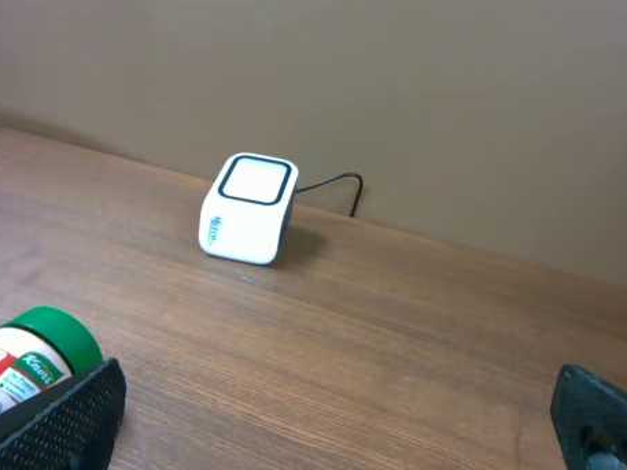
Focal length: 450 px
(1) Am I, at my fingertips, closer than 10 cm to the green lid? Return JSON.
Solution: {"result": false}
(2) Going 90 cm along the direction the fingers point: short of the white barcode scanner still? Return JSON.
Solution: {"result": false}
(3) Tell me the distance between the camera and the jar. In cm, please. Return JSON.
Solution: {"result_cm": 25.8}
